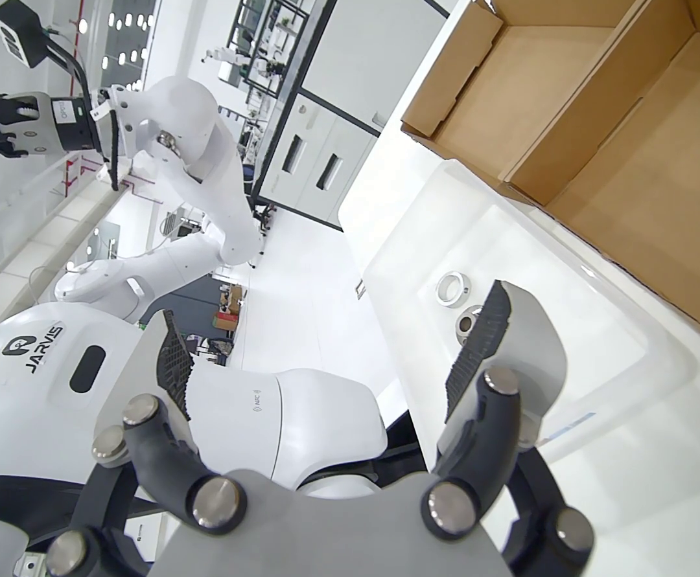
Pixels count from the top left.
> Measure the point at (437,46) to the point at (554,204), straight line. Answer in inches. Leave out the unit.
21.5
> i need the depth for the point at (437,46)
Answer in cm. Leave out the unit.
66.5
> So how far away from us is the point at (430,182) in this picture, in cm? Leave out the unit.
38.5
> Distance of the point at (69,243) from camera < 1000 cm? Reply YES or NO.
YES
